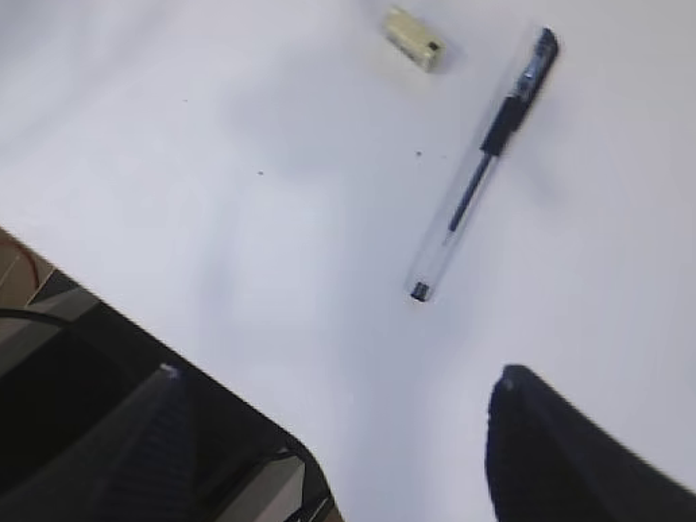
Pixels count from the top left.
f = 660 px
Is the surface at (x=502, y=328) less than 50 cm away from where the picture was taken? Yes.
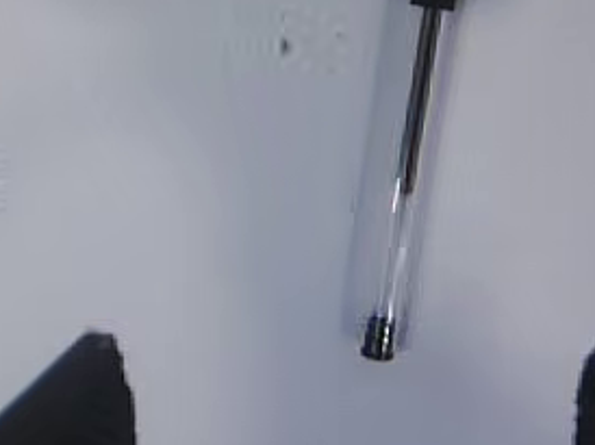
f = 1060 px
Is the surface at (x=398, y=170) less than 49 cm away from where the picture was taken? Yes.
